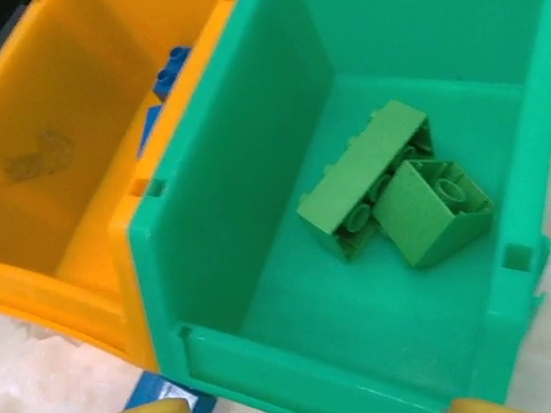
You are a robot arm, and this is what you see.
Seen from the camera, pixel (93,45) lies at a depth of 27.8 cm.
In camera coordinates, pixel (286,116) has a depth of 22.3 cm.
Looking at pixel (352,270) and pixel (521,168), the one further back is pixel (352,270).
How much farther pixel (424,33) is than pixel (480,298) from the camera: 2.9 cm.
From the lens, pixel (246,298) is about 21.5 cm away.
